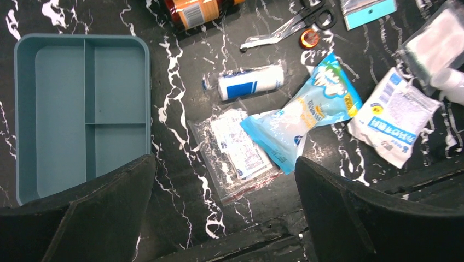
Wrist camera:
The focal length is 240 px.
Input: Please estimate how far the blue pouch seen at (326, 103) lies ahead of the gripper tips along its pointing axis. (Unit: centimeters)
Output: That'd be 15.0 cm.
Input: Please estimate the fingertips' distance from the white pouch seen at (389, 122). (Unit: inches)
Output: The white pouch seen at (389, 122) is 11.5 in away.
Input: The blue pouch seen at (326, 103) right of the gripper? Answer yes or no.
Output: Yes
